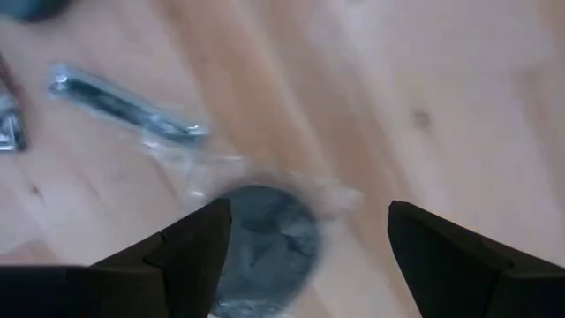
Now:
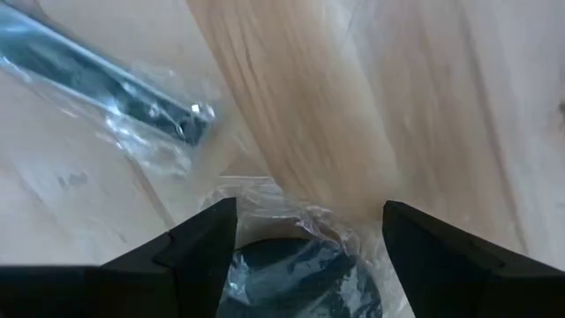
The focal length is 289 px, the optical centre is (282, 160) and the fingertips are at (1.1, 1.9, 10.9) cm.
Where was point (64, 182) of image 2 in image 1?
[112, 178]
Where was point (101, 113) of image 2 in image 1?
[140, 134]
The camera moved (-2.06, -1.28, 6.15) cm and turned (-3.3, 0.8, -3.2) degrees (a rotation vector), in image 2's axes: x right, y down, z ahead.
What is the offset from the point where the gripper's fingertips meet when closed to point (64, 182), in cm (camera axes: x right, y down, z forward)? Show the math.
In image 1: (112, 178)
Lens distortion: small
Without the rotation = (112, 178) rotated by (3.3, -0.8, 3.2) degrees = (106, 152)
Shift in x = 106 - 64 = 42 px
Pixels from centre = 106 - 282 = -176 px
Depth = (focal length · move right - pixels from centre · move ahead) / shift = (289 · (-2.06) - (-176) · 6.15) / 42 = (-595.34 - (-1082.4)) / 42 = 487.06 / 42 = 11.6 cm
Right of the camera = (x - centre x) · depth / focal length = (64 - 282) · 11.6 / 289 = -8.8 cm
Down from the camera = (y - centre y) · depth / focal length = (182 - 160) · 11.6 / 289 = 0.9 cm
From the fingertips = (right, down, depth) - fingertips = (-8.8, 0.9, 11.6) - (1.1, 1.9, 10.9) = (-9.9, -1.0, 0.7) cm
Between the fingers? no
